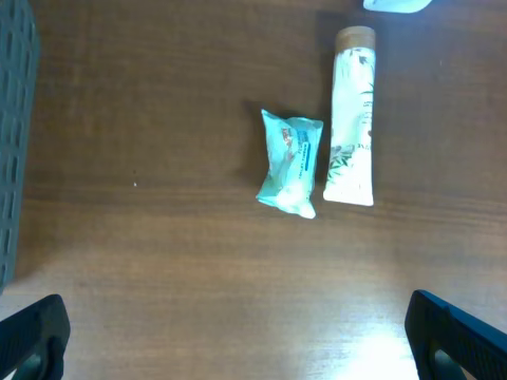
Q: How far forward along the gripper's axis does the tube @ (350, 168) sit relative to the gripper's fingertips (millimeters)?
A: About 300 mm.
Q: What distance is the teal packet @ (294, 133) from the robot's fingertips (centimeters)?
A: About 32.7 cm.
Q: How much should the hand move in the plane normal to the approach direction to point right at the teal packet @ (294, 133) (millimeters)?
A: Right: 62 mm / down: 44 mm.
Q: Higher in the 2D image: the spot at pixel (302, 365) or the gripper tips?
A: The gripper tips.
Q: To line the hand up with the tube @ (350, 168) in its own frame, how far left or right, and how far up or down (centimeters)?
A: Right: 12.8 cm / down: 8.0 cm.
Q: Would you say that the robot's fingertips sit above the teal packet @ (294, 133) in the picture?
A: No.
